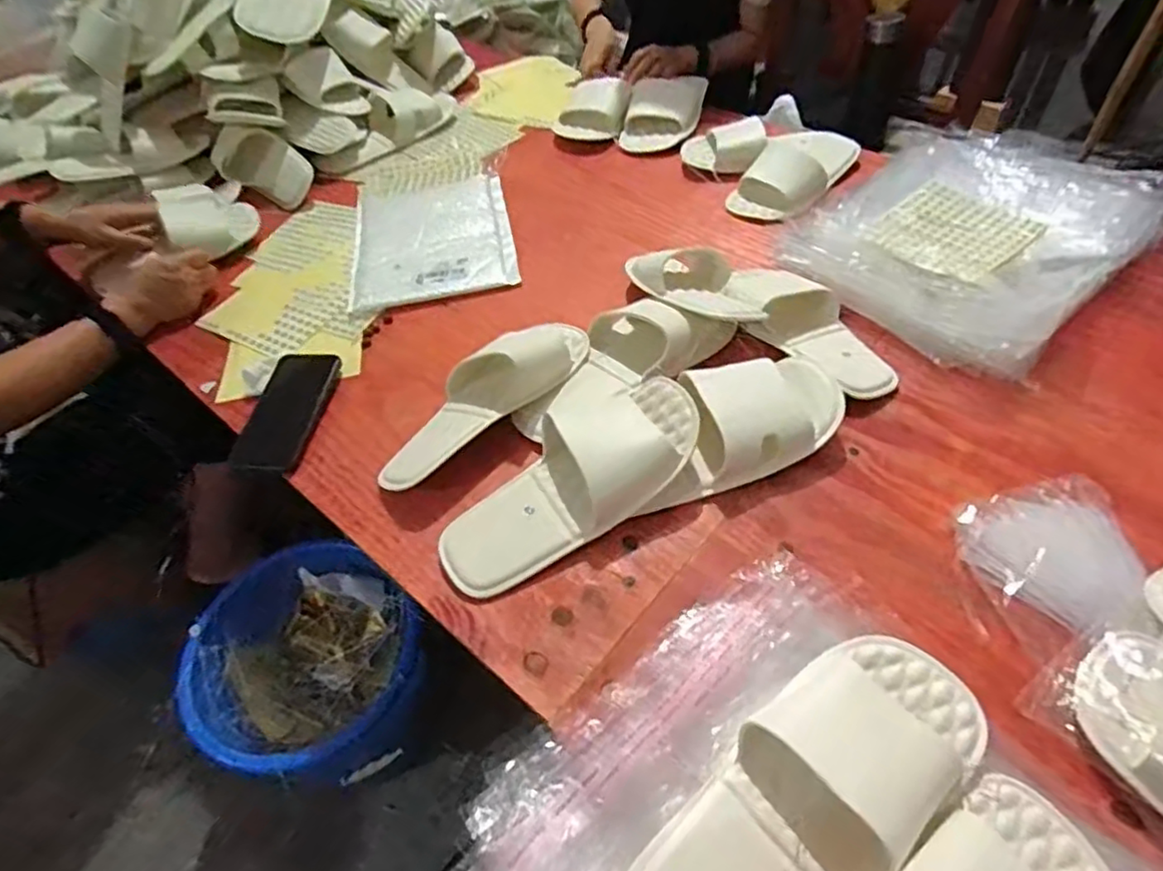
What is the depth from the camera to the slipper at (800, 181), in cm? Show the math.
Edge pixels: (746, 219), (832, 133)
Real size across the line of sight: about 17.3 cm
Apparent size = sqrt((832 - 746)^2 + (219 - 133)^2) = 122 px
Focal length: about 660 px
Distance = focal length * real size / apparent size = 660 * 17.3 / 122 = 93.6 cm
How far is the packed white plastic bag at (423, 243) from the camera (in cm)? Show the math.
Edge pixels: (354, 254), (511, 227)
Real size across the line of sight: about 22.6 cm
Apparent size = sqrt((511 - 354)^2 + (254 - 227)^2) = 159 px
Distance = focal length * real size / apparent size = 660 * 22.6 / 159 = 93.8 cm
